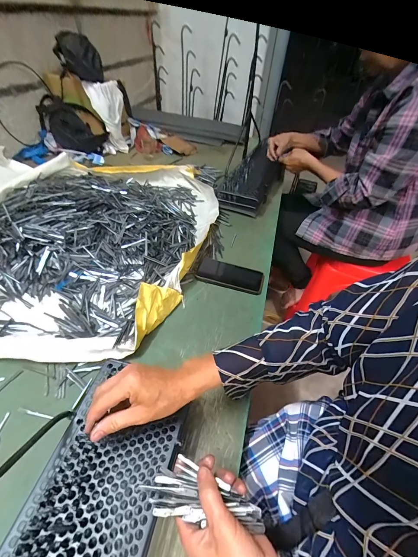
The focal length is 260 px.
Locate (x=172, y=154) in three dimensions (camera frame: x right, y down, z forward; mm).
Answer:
(-173, -588, 1235)

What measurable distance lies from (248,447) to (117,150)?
1.265 m

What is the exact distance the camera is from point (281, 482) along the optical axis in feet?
1.233

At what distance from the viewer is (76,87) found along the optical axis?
1075 mm

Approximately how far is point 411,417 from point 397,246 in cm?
77.4

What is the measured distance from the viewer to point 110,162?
3.782ft

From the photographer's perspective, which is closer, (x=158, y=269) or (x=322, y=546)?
(x=322, y=546)

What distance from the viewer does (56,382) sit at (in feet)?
1.485

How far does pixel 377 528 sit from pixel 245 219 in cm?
77.3

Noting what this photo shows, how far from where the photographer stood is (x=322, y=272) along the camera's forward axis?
3.417 feet

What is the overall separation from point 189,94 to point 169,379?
225.6 cm

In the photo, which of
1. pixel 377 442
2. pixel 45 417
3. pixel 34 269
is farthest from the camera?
pixel 34 269

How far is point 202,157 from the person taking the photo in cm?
127.4

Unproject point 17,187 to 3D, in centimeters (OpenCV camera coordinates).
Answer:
(-57.6, -27.5, 78.2)

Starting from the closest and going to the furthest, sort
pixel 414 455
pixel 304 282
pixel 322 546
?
pixel 414 455, pixel 322 546, pixel 304 282

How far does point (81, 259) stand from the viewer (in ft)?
2.063

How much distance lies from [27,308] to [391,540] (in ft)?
2.157

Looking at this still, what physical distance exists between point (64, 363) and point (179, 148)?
1137 millimetres

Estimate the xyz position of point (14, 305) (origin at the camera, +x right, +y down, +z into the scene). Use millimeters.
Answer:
(-417, 59, 559)

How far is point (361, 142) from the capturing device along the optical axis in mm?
747

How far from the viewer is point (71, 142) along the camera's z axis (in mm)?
1121

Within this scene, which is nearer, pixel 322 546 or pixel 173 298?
pixel 322 546

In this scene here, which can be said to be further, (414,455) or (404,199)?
(404,199)
